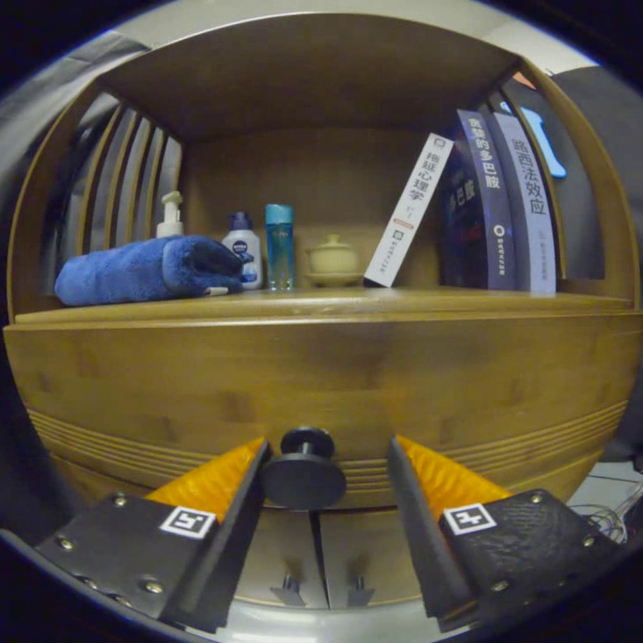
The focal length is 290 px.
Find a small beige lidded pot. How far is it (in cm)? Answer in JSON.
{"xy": [334, 259], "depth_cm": 37.9}
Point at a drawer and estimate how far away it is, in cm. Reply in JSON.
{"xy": [325, 393], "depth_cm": 14.1}
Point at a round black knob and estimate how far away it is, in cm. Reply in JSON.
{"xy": [304, 469], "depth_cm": 10.9}
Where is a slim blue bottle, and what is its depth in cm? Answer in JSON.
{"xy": [279, 246], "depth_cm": 40.2}
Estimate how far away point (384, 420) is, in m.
0.14
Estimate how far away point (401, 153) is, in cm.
44.6
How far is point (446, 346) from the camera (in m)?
0.14
